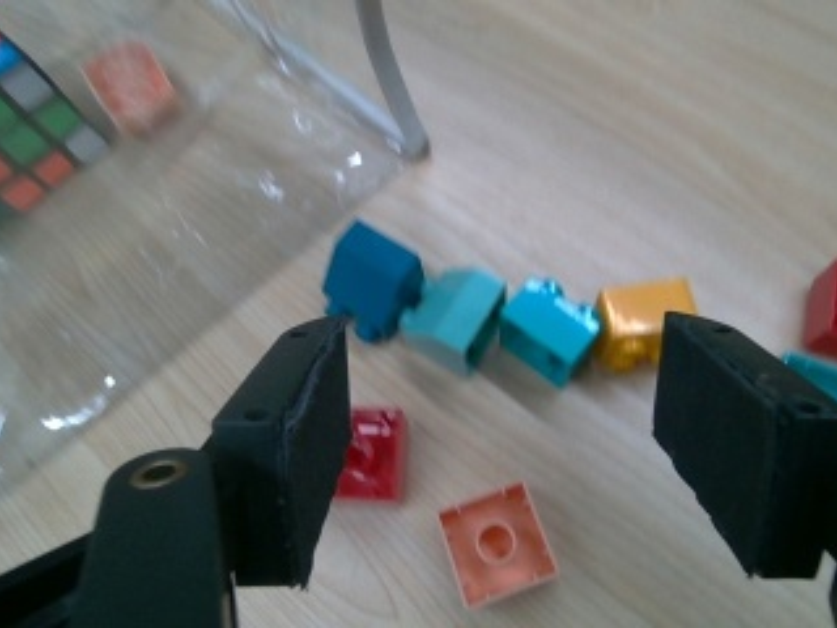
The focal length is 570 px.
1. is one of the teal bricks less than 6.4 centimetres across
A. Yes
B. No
A
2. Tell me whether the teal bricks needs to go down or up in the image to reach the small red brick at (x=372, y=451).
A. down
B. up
A
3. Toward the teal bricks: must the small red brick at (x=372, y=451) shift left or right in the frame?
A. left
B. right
B
